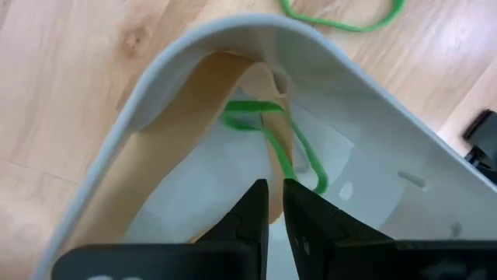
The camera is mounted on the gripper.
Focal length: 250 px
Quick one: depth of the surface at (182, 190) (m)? 0.141 metres
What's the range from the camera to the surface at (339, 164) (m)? 0.165 metres
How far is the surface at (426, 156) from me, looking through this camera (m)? 0.173 metres
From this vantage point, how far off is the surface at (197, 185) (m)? 0.143 metres
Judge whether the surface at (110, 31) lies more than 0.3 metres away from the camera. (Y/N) N
